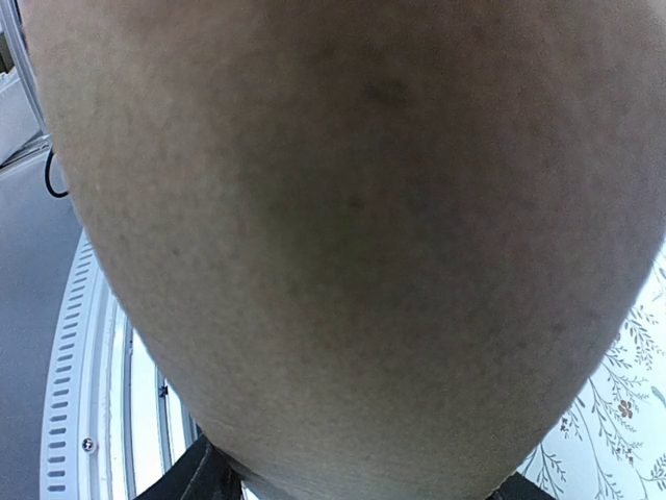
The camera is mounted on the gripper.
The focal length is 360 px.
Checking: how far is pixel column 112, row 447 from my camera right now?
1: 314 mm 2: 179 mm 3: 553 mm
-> 2
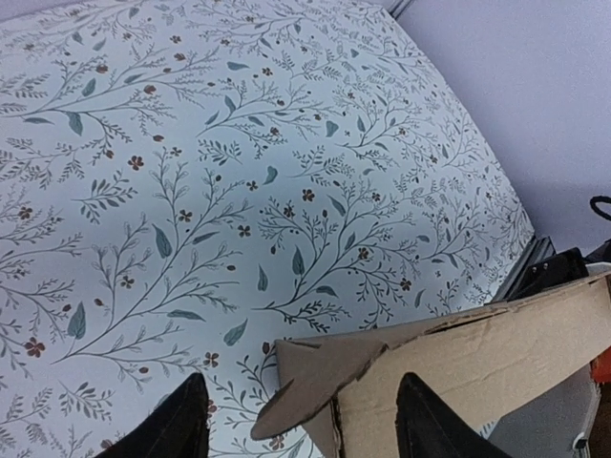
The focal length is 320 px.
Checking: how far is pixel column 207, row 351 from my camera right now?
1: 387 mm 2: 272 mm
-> 2
